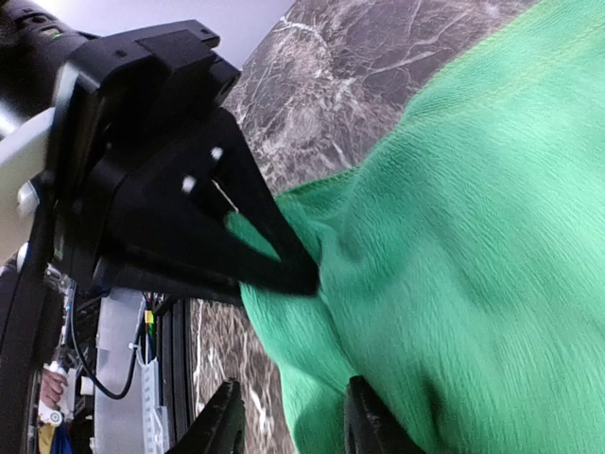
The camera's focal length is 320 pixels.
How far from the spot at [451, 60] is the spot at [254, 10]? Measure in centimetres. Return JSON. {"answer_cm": 32.9}
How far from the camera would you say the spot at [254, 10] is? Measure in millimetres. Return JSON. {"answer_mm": 355}
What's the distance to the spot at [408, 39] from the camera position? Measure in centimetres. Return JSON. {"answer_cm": 15.6}
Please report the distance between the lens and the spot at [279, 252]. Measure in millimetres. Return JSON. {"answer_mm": 116}
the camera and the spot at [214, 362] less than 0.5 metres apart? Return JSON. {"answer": true}
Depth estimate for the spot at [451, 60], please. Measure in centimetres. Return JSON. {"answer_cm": 12.9}
